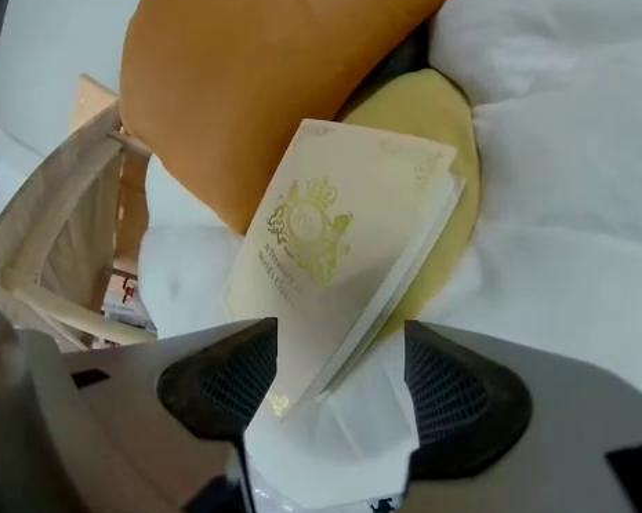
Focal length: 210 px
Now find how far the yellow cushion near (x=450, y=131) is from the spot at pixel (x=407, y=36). Looks like 139 millimetres.
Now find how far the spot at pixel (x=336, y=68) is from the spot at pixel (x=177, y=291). Looks like 365 millimetres.
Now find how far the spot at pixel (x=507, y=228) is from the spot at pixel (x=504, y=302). Looks like 46 millimetres.
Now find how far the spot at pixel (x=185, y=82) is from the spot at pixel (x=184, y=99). Looks like 21 millimetres.
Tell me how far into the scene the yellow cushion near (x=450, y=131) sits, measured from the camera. The camera is 127 millimetres from the yellow cushion near (x=450, y=131).
